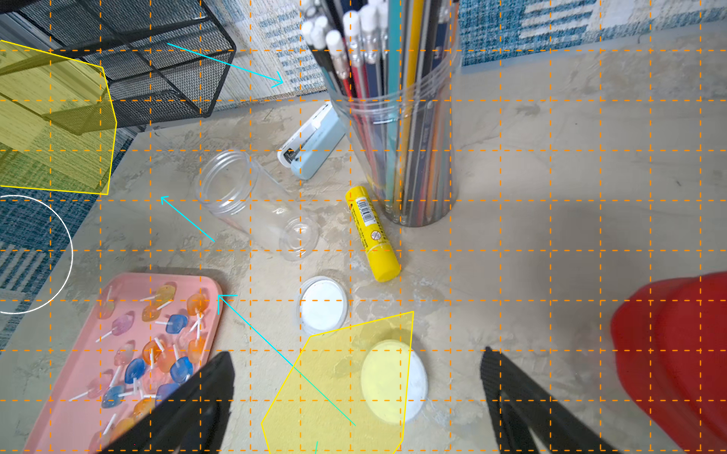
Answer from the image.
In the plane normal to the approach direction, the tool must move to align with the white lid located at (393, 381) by 2.6 centimetres to the right and 10.7 centimetres down.
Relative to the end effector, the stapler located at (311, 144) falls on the left.
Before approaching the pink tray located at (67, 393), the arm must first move 35.6 centimetres to the left and 22.2 centimetres down.
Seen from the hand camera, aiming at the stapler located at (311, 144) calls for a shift up.
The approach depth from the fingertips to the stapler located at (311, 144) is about 26.8 centimetres.
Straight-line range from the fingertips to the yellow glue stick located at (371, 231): 16.0 centimetres.
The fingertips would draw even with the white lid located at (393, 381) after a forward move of 6.8 centimetres.
